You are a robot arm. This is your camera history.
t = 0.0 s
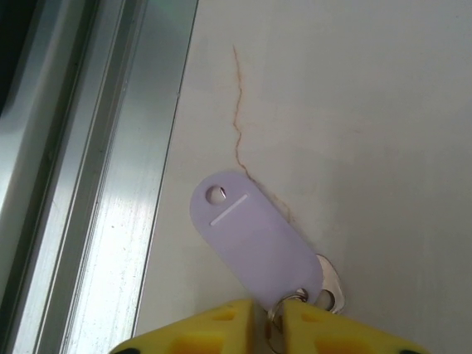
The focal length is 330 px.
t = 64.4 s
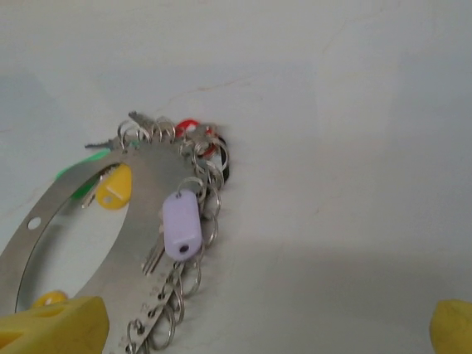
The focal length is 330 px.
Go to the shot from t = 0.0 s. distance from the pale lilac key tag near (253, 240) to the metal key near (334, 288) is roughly 3 cm
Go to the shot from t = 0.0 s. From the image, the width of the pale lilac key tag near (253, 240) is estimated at 2 cm.
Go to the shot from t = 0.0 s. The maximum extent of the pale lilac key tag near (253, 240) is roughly 4 cm.
